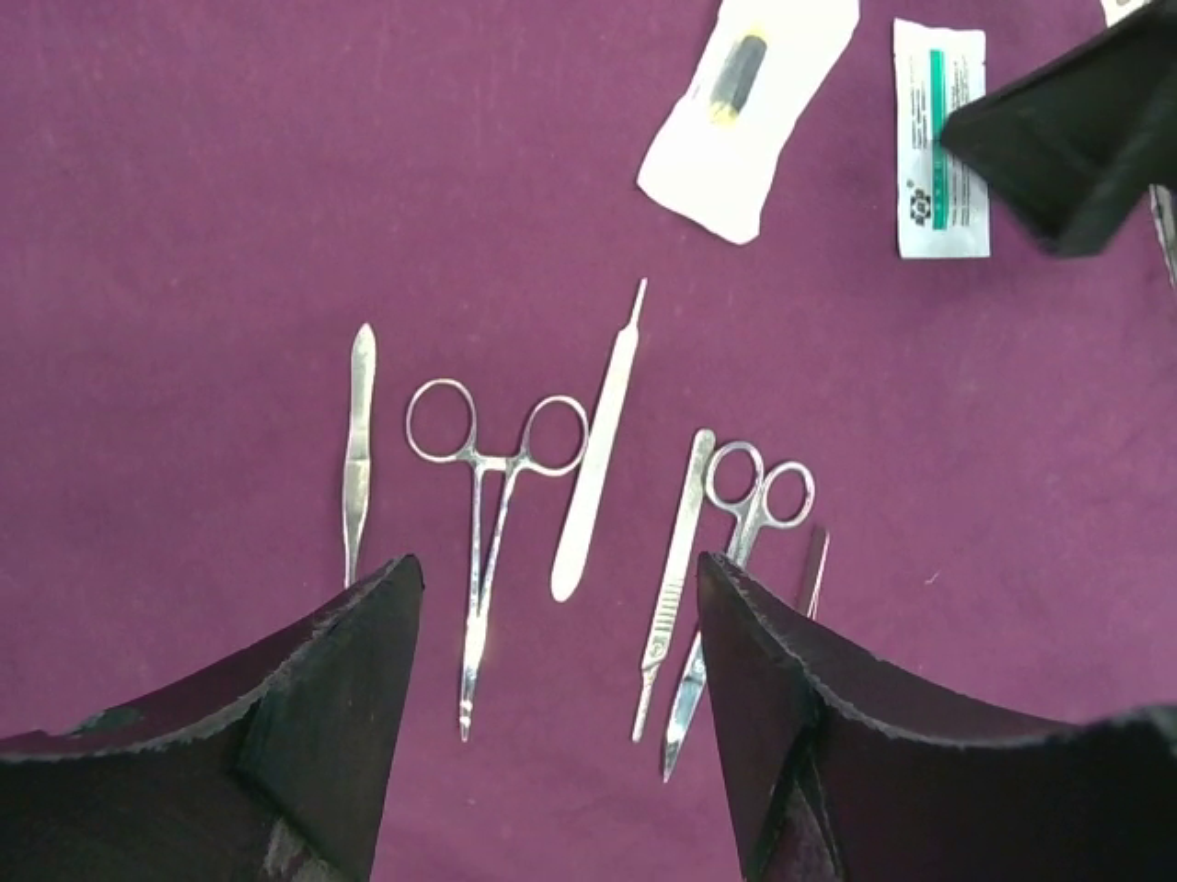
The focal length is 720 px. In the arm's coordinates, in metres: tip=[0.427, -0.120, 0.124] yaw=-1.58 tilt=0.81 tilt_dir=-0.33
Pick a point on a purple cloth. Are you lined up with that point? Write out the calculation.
Purple cloth: at (247, 179)
Going straight down, the gripper lands at: (475, 493)
Offset right in the picture ~ -0.069 m
Offset up in the picture ~ 0.098 m
Picture right, in the arm's axes = (cos(yaw), sin(yaw)) = (cos(-1.58), sin(-1.58)) = (-0.009, -1.000)
Picture up, in the arm's axes = (-sin(yaw), cos(yaw)) = (1.000, -0.009)
Move = offset right * picture right + offset up * picture up = -0.069 * (-0.009, -1.000) + 0.098 * (1.000, -0.009) = (0.099, 0.068) m
New position = tip + move = (0.427, -0.120) + (0.099, 0.068) = (0.526, -0.052) m
Length of the move = sqrt(0.099**2 + 0.068**2) = 0.120 m
Lined up (within 0.02 m)? 0.120 >= 0.02, so no
